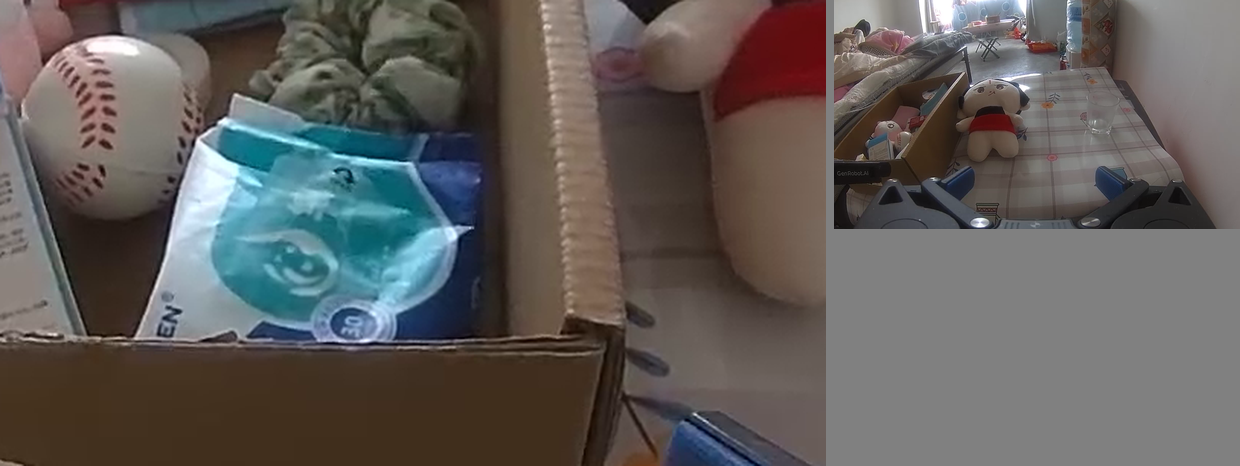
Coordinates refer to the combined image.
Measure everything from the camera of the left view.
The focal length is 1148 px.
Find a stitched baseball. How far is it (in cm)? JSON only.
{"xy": [121, 127], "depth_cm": 32.9}
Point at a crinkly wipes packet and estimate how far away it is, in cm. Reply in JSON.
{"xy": [331, 243], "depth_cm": 29.0}
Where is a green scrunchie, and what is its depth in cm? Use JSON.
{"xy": [372, 57], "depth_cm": 37.7}
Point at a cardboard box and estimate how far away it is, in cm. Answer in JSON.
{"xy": [294, 441], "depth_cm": 20.5}
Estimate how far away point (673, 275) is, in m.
0.32
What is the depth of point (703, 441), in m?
0.12
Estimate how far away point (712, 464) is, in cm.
11.7
